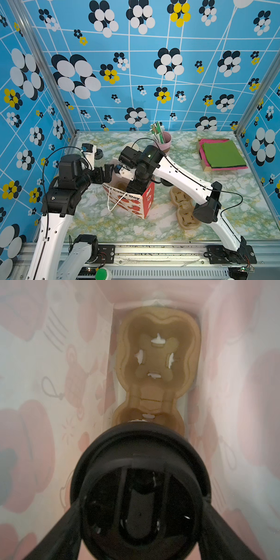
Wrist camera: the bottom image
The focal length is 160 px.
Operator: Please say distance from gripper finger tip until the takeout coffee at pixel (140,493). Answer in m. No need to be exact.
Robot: About 0.02 m.
